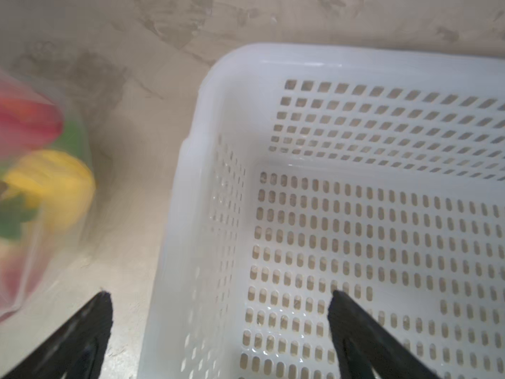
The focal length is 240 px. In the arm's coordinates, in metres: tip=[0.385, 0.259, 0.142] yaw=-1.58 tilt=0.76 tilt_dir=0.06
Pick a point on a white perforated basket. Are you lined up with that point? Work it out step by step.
White perforated basket: at (370, 174)
Going straight down, the gripper lands at: (225, 280)
Error right in the picture ≈ 0.133 m
Error up in the picture ≈ 0.082 m
Picture right, in the arm's axes = (cos(yaw), sin(yaw)) = (cos(-1.58), sin(-1.58)) = (-0.009, -1.000)
Picture up, in the arm's axes = (-sin(yaw), cos(yaw)) = (1.000, -0.009)
Move = error right · picture right + error up · picture up = 0.133 · (-0.009, -1.000) + 0.082 · (1.000, -0.009) = (0.081, -0.134) m
New position = tip + move = (0.385, 0.259) + (0.081, -0.134) = (0.466, 0.125) m
Length of the move = √(0.081² + (-0.134)²) = 0.157 m
Lined up (within 0.02 m)? 0.157 ≥ 0.02, so no
